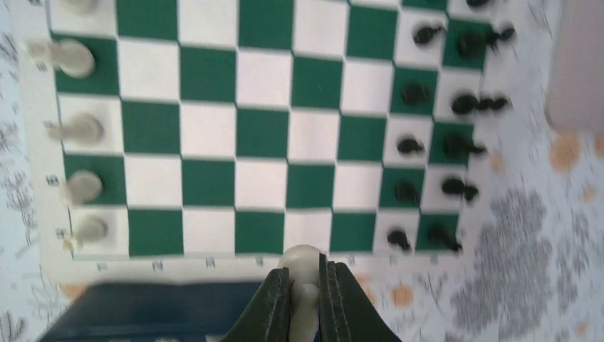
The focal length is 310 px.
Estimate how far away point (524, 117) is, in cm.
24.7
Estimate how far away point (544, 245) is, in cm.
27.8
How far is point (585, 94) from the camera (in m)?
0.25
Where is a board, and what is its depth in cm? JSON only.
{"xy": [240, 92], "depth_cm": 20.8}
